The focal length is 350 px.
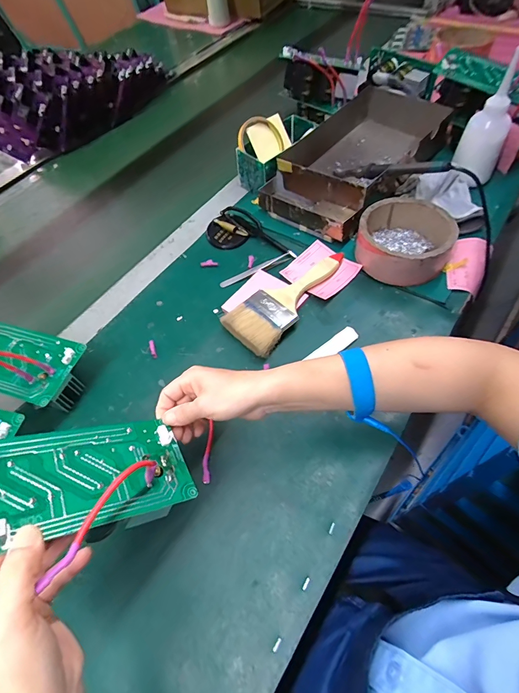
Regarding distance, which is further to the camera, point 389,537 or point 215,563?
point 389,537

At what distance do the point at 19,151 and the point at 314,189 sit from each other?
2.116 feet

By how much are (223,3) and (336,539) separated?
4.495 ft

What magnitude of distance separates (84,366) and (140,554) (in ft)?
0.771

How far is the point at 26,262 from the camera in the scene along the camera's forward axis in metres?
0.591

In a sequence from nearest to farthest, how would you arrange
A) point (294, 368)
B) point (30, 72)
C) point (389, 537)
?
point (294, 368) < point (389, 537) < point (30, 72)

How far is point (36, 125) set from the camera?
715 mm

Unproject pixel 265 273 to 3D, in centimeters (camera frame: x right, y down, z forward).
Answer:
(0.8, -10.4, 50.3)

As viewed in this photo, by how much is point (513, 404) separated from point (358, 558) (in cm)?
33.1

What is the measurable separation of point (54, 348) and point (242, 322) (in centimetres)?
22.1

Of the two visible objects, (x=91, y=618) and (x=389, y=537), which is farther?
(x=389, y=537)

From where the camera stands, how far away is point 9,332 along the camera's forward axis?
1.406 ft

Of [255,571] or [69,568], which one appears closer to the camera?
[69,568]

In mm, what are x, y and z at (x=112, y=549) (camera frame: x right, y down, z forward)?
(-142, 195, 340)

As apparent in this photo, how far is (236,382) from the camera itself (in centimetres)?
30.0

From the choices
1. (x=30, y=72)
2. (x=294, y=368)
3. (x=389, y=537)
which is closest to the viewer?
(x=294, y=368)

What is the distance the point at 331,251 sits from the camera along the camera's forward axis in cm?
52.2

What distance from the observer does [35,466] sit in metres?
0.243

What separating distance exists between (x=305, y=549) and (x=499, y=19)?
50.70 inches

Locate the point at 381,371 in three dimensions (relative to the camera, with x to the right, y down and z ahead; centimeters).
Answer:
(10.6, 2.2, 30.6)

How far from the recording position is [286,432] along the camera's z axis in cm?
38.8

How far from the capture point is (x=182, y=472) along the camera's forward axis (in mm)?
289

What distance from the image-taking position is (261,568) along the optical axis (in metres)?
0.322
